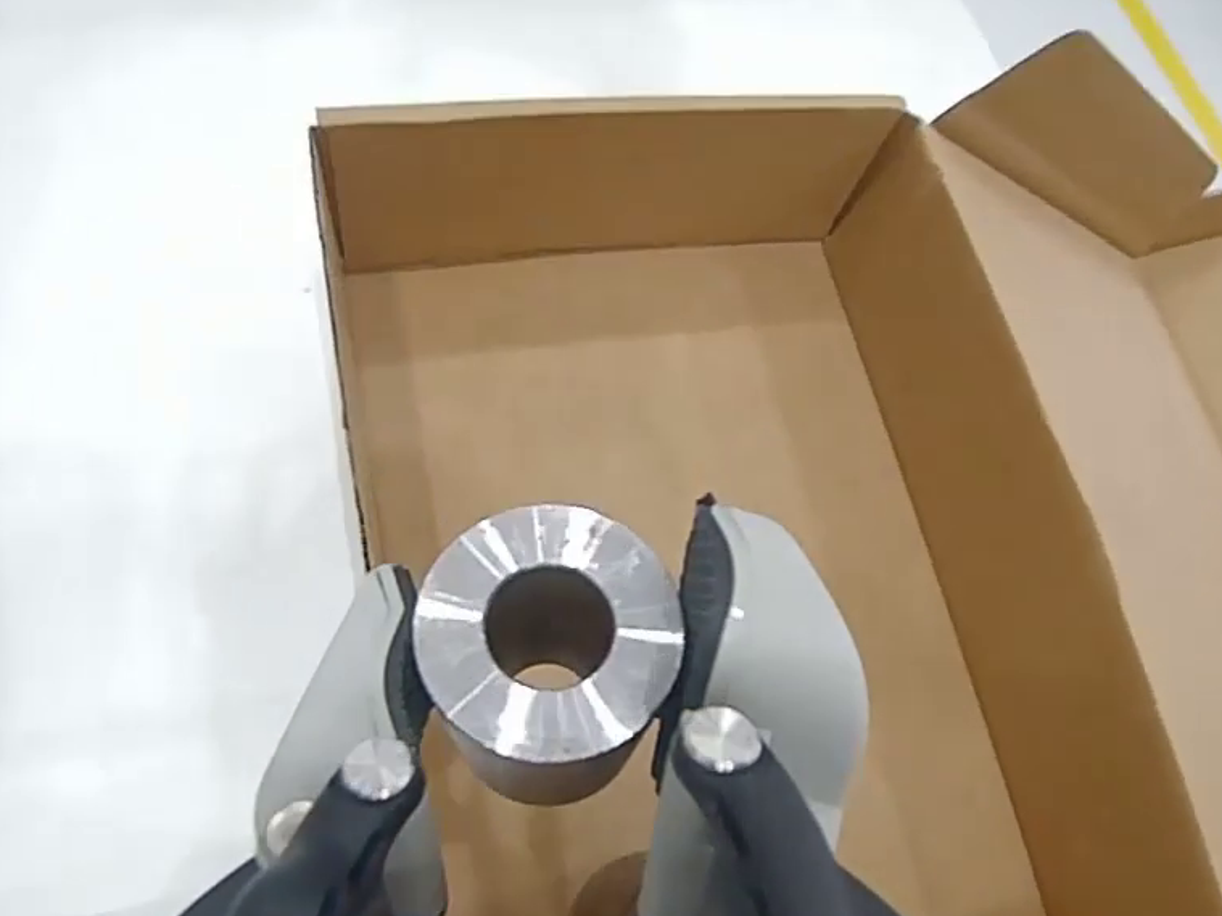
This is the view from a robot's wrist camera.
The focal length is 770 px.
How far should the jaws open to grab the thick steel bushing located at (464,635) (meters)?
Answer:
My estimate is 0.039 m.
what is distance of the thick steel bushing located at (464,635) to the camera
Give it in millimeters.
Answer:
It's 111 mm away.
